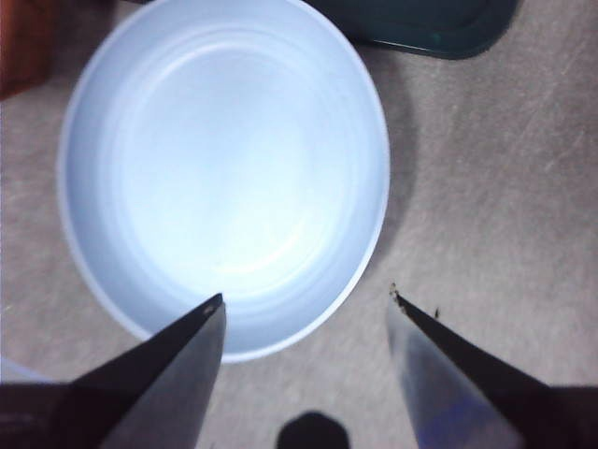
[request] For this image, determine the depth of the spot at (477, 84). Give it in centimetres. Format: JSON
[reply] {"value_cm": 20.7}
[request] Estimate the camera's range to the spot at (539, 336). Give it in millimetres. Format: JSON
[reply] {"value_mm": 204}
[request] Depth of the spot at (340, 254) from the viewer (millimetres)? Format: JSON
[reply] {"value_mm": 232}
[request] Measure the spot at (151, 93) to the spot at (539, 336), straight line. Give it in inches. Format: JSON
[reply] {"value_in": 10.1}
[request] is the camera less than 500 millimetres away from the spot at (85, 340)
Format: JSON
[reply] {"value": true}
